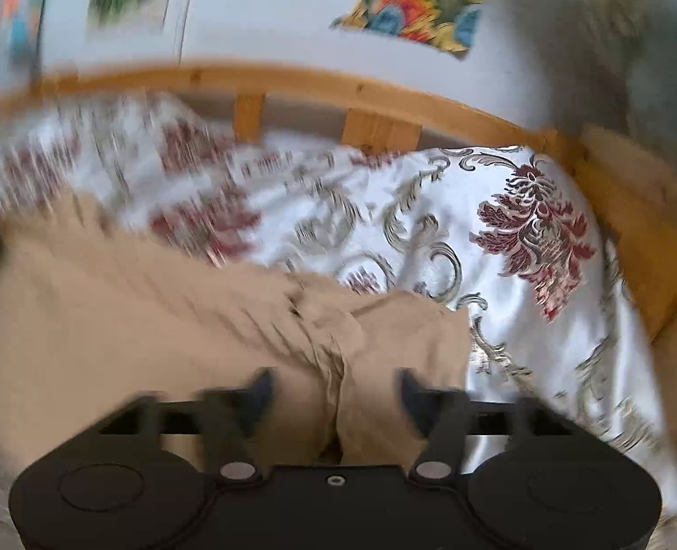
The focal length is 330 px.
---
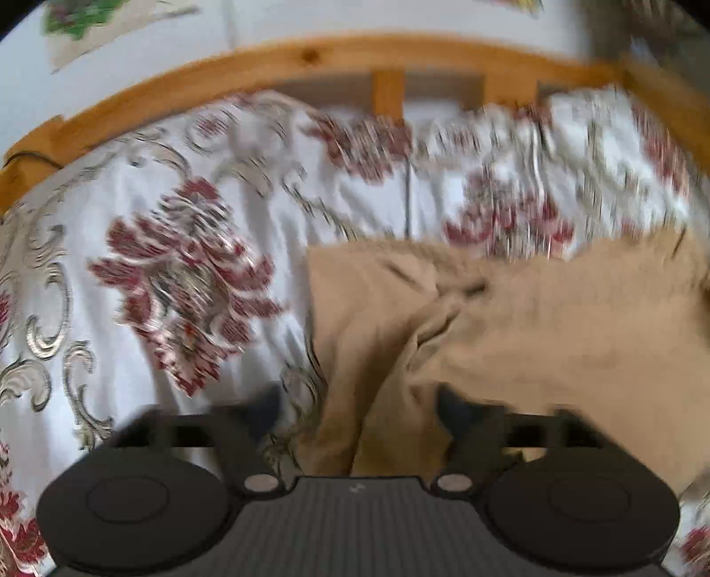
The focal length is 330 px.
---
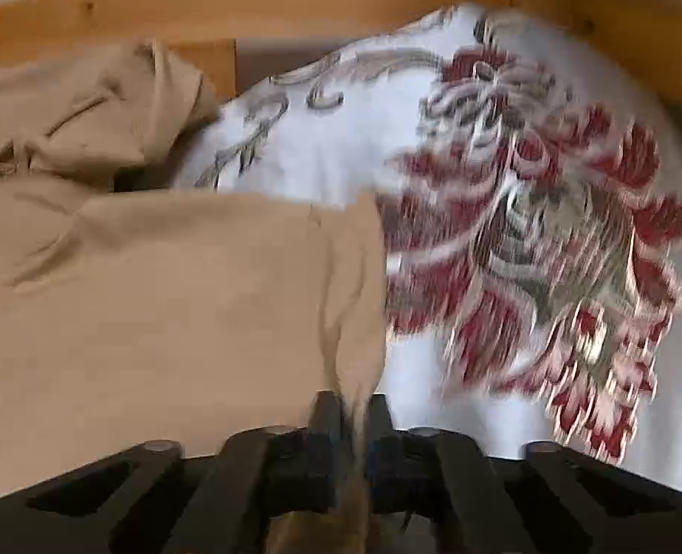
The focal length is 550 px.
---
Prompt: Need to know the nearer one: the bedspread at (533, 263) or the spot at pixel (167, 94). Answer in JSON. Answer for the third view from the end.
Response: {"answer": "bedspread at (533, 263)"}

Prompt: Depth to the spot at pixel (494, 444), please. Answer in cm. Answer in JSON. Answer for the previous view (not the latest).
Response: {"answer_cm": 7.3}

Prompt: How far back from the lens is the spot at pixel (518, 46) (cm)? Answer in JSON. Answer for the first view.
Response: {"answer_cm": 41.1}

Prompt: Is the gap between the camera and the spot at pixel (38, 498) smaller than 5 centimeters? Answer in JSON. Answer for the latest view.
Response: {"answer": false}

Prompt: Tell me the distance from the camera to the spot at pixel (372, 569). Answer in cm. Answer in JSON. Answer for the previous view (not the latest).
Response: {"answer_cm": 3.8}

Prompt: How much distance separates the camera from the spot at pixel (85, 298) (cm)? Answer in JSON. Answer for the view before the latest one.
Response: {"answer_cm": 17.7}

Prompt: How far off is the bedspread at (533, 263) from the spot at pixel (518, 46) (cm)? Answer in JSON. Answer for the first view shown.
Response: {"answer_cm": 42.0}

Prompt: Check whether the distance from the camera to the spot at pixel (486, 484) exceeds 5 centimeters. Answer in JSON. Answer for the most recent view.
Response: {"answer": true}

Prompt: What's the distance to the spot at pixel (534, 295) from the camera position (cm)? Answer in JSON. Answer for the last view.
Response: {"answer_cm": 18.6}

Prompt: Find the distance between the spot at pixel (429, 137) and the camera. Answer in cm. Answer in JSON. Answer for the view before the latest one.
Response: {"answer_cm": 39.9}

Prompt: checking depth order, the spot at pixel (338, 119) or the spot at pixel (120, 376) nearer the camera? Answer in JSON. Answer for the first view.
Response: {"answer": "spot at pixel (120, 376)"}

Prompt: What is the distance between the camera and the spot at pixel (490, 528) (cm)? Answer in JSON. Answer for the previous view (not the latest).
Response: {"answer_cm": 4.5}

